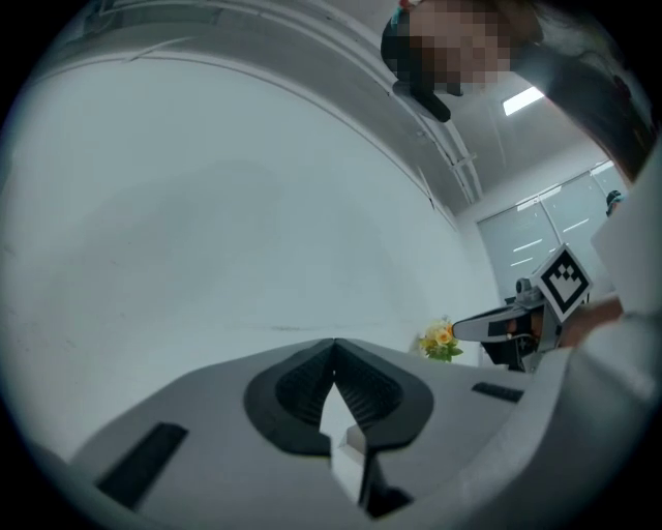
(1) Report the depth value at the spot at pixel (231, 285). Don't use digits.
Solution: Twenty-four centimetres
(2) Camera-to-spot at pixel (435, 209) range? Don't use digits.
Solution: One hundred thirty-two centimetres
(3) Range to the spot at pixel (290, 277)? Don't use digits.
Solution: Thirty-one centimetres
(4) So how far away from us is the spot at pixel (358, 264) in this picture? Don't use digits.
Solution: Forty-four centimetres
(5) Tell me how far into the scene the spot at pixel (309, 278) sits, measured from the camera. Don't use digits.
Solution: Thirty-three centimetres
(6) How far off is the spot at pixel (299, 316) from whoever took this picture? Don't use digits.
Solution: Thirty centimetres
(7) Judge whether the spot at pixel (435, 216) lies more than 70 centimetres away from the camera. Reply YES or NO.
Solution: YES
